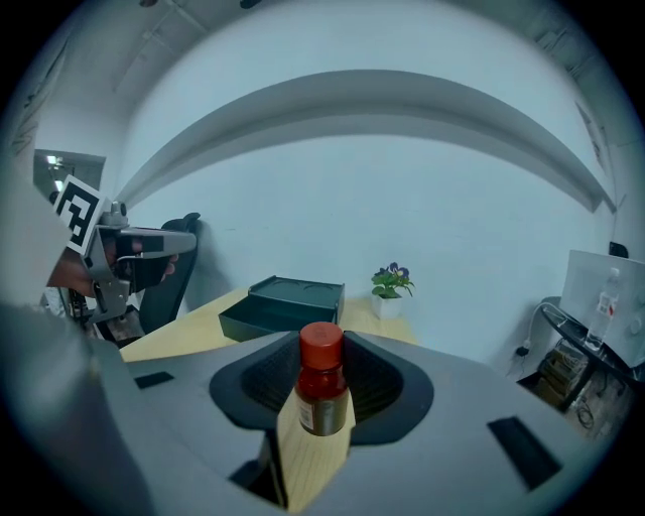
Q: Estimate depth: the red cap. In centimeters, please. No need to be exact.
A: 10 cm
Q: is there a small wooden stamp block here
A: no
